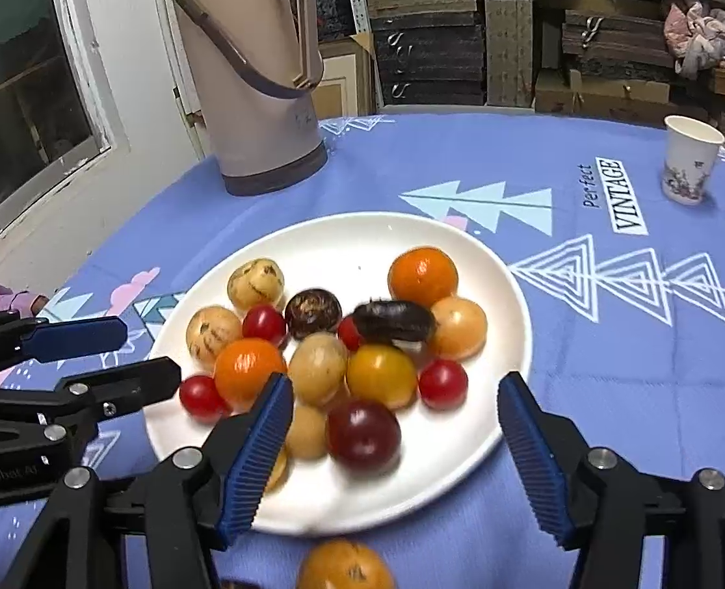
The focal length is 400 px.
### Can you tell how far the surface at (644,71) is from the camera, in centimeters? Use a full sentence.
The estimated depth of the surface at (644,71) from the camera is 87.9 cm.

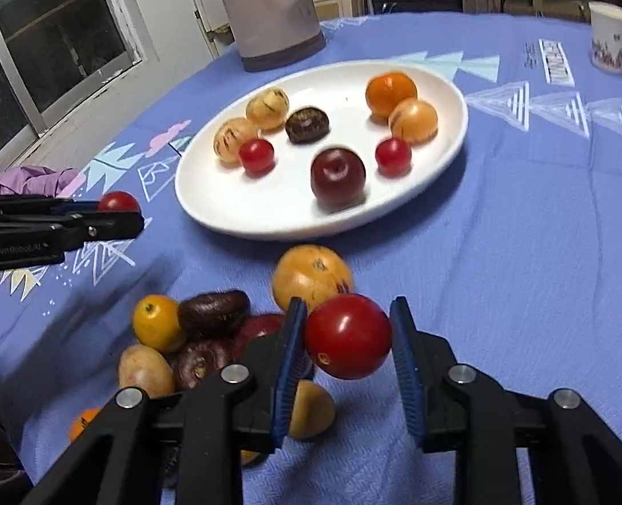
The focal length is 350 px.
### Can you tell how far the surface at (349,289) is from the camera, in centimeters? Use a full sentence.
The estimated depth of the surface at (349,289) from the camera is 18.1 cm.

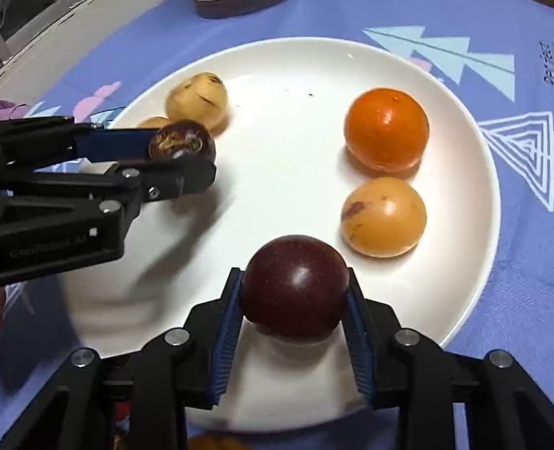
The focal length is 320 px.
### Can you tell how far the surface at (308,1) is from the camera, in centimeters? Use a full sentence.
The estimated depth of the surface at (308,1) from the camera is 34.5 cm.

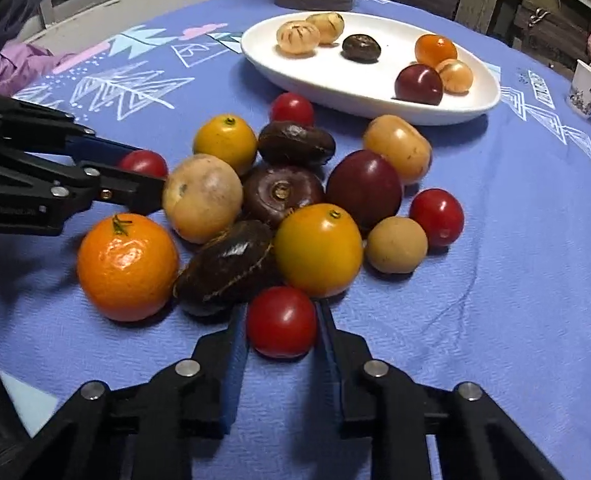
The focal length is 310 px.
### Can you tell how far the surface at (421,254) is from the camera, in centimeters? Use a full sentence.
The estimated depth of the surface at (421,254) from the camera is 13.5 cm.

